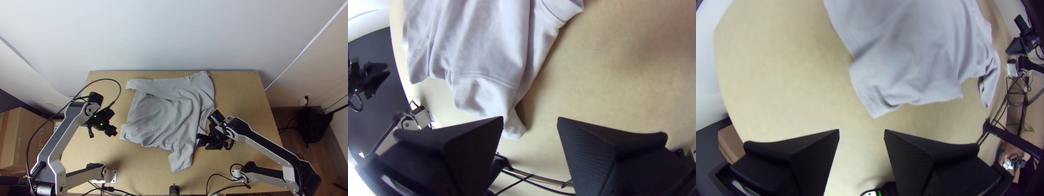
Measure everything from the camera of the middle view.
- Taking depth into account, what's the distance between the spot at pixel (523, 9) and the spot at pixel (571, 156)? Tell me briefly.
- Best guess: 0.133 m.
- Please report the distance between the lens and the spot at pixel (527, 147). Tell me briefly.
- 0.239 m.
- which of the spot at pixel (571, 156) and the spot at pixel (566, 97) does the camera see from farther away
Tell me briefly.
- Looks like the spot at pixel (566, 97).
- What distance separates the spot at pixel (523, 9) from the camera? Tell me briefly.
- It's about 0.121 m away.
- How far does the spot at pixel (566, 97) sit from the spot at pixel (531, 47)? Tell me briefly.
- Looks like 0.069 m.
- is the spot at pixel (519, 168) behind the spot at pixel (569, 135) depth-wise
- yep
